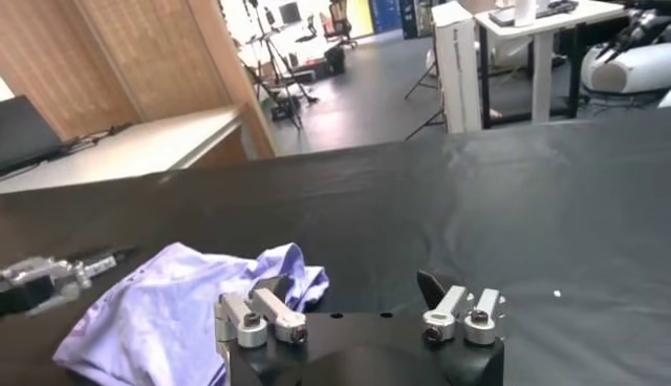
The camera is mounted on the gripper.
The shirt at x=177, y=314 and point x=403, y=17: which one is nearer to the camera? I'd say the shirt at x=177, y=314.
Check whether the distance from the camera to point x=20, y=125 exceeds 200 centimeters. No.
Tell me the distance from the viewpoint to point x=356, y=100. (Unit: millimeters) Depth: 3816 millimeters.
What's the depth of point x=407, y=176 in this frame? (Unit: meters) That's 0.560 meters.
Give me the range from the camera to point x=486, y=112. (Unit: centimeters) 233.5 centimeters or so.
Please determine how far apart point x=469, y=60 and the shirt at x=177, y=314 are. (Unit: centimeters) The distance is about 119.3 centimeters.
